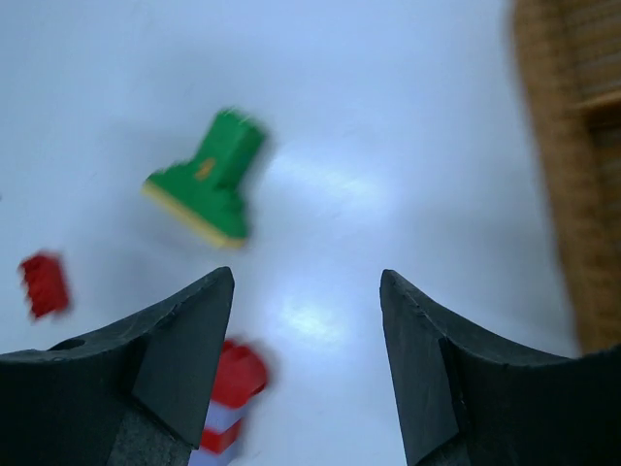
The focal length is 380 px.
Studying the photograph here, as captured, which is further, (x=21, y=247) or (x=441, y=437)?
(x=21, y=247)

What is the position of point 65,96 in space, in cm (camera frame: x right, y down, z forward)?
(-26.7, -14.2, 39.8)

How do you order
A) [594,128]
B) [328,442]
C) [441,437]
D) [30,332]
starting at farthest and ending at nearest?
[30,332] → [328,442] → [594,128] → [441,437]

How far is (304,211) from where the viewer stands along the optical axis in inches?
12.39

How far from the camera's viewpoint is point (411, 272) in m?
0.287

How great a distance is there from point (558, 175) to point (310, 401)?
238 millimetres

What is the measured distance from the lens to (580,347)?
232mm

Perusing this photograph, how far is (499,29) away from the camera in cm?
27.8

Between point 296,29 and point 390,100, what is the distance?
0.107 metres

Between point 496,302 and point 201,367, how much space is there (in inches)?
8.84

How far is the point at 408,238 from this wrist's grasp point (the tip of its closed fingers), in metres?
0.159

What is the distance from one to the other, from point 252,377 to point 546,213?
24.6 centimetres

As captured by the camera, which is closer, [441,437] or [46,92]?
[441,437]

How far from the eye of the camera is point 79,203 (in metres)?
0.385

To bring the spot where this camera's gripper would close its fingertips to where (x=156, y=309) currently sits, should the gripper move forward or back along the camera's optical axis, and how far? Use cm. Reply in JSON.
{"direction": "back", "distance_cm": 4.8}

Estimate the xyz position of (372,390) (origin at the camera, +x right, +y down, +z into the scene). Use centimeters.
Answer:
(4.1, 12.2, 29.1)

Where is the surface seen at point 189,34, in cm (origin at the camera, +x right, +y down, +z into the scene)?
(-12.1, -18.5, 35.6)

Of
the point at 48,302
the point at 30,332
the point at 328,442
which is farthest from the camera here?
the point at 30,332

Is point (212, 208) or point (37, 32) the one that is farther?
point (37, 32)

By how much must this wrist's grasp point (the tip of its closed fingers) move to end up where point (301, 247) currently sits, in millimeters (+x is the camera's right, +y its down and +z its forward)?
(-9, -5, 165)

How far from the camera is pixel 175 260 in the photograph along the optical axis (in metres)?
0.348

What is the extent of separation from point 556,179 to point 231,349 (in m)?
0.259

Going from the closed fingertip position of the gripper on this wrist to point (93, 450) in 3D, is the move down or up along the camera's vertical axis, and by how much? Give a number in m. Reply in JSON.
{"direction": "down", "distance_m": 0.020}

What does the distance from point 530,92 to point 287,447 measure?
31.4 centimetres

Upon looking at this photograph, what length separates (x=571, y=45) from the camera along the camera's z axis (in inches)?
10.13

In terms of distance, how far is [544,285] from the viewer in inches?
10.26

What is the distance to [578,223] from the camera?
0.674 feet
